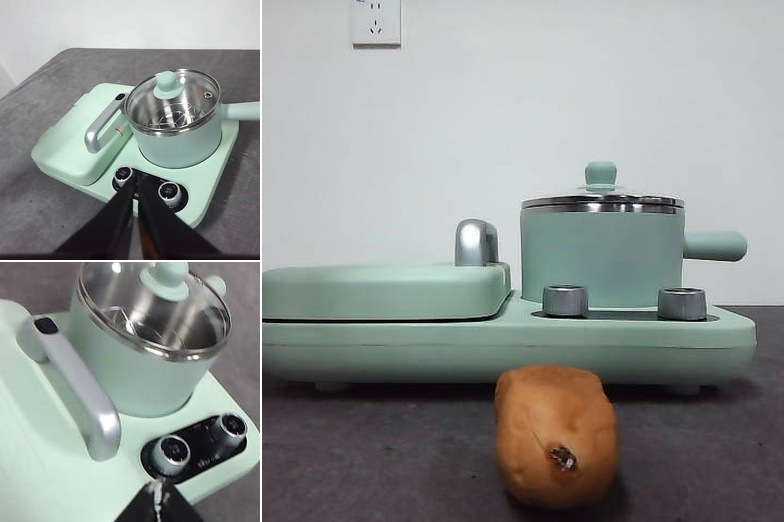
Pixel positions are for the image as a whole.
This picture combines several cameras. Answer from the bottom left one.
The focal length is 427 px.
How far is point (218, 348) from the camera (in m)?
0.393
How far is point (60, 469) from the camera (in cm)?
31.8
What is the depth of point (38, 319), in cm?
36.3
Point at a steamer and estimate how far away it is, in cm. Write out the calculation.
Pixel: (142, 365)
Endpoints: (75, 290), (209, 367)
Span in the image = √((209 - 75)² + (367 - 290)²) = 155 px
Actual span ≈ 14.1 cm
Depth = focal length · actual span / span in the image = 427 · 14.1 / 155 = 38.8 cm
